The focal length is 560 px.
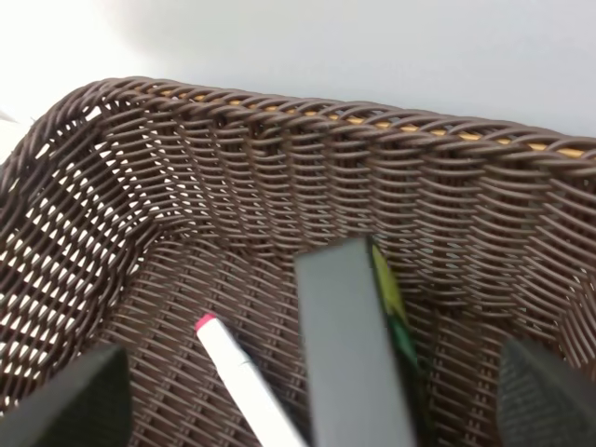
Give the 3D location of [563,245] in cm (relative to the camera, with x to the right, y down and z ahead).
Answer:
(10.1, 0.7, 21.5)

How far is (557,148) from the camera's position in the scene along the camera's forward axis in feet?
0.644

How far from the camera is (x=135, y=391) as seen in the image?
0.276m

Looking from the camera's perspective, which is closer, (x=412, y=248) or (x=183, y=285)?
(x=412, y=248)

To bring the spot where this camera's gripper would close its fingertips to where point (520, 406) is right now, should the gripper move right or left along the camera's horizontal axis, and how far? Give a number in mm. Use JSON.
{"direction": "right", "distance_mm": 38}

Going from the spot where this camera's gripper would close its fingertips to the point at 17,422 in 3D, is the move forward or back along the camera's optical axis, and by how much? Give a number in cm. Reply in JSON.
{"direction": "back", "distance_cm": 3.1}

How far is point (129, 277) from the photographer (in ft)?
1.032

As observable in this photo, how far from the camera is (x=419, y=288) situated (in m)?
0.266

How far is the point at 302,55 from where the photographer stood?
0.241 meters

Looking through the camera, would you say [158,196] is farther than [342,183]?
Yes

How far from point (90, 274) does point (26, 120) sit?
20.6 centimetres

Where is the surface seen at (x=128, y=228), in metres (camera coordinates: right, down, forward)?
(-0.093, 0.002, 0.315)

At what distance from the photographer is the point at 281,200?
0.895ft

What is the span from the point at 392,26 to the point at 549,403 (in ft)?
0.482

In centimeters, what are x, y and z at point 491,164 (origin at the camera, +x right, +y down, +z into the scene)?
(7.2, -2.3, 20.9)

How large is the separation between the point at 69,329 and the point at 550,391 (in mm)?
247

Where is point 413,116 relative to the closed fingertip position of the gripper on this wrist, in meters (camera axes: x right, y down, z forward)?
(0.041, -0.073, 0.099)

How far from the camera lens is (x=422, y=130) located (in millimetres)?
216

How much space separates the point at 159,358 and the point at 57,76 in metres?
0.199

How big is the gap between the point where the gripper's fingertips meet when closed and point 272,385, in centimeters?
15.0

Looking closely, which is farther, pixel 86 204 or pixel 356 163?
pixel 86 204

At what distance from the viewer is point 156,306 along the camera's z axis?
0.990ft

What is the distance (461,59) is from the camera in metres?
0.204

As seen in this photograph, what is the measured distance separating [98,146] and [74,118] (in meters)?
0.018

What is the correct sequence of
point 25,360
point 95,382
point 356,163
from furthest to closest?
point 25,360, point 356,163, point 95,382

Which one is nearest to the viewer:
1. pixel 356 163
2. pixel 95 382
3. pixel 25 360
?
pixel 95 382
